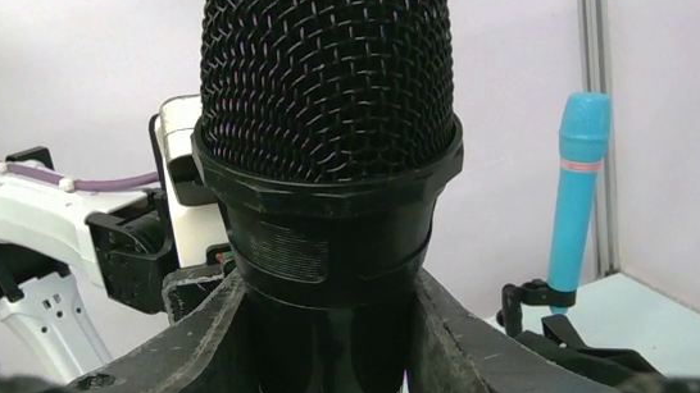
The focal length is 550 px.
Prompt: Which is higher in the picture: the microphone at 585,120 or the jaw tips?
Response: the microphone at 585,120

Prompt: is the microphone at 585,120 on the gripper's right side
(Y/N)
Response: Y

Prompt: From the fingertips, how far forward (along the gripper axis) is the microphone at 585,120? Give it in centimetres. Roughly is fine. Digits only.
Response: 30

